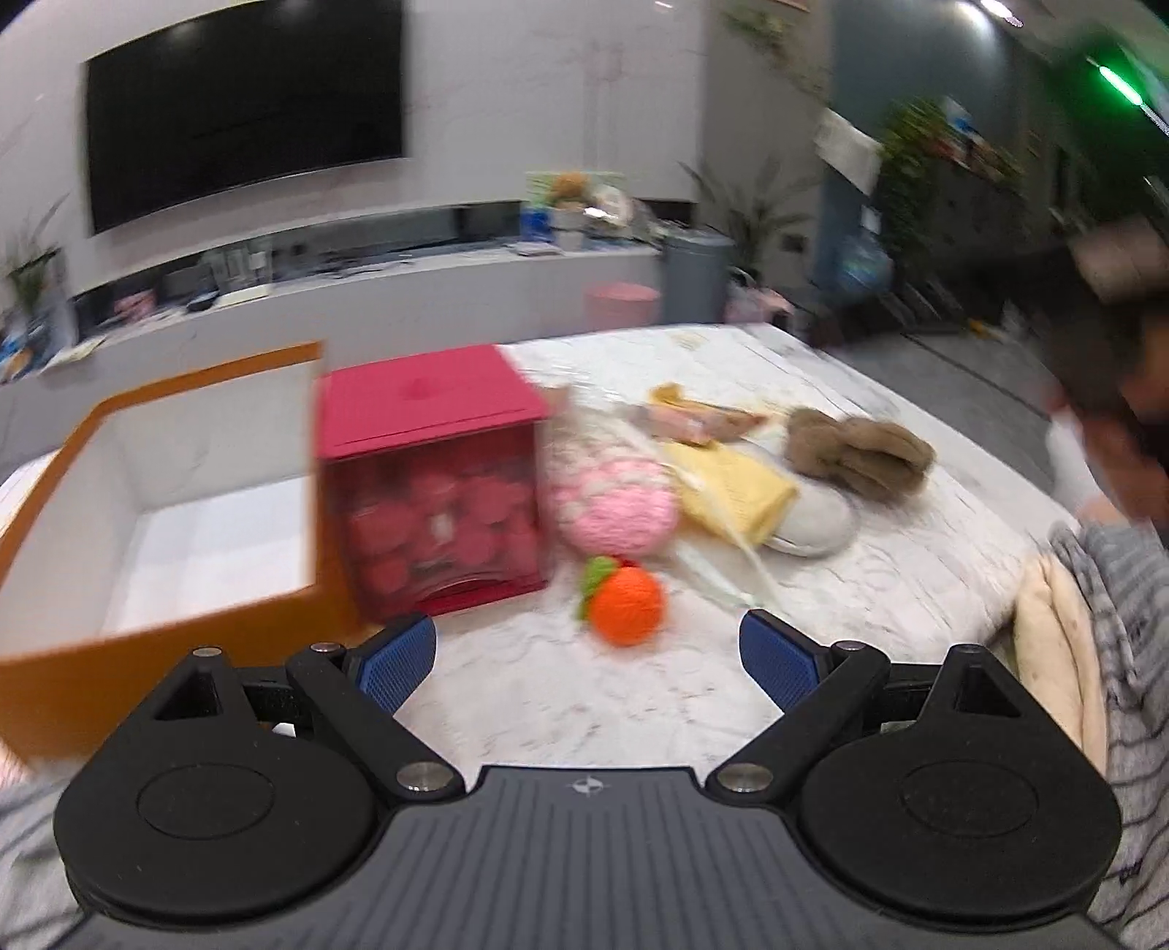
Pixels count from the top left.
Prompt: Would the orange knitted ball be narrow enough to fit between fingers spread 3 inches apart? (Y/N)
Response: Y

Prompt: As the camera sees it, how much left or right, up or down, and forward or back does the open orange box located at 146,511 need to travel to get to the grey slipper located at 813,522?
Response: right: 21.5 inches, down: 0.1 inches, back: 0.3 inches

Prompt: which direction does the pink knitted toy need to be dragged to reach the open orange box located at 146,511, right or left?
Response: left

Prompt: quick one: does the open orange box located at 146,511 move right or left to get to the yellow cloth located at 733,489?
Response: right

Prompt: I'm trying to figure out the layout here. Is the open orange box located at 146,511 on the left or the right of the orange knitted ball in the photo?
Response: left

